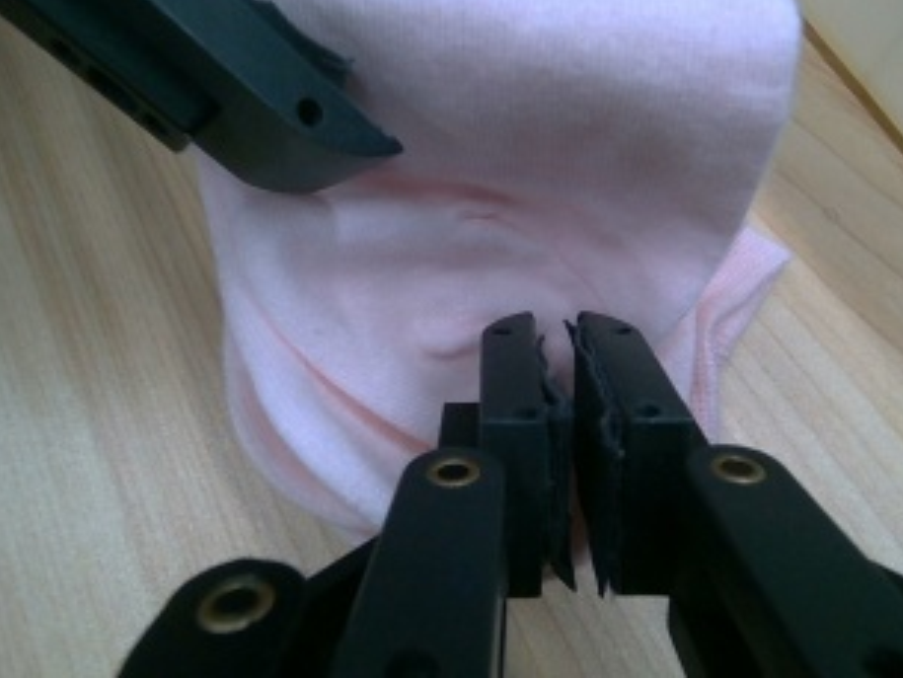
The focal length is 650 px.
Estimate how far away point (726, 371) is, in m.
0.126
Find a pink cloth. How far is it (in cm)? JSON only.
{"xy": [575, 96], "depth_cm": 7.2}
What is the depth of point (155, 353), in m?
0.116
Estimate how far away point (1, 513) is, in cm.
10.3
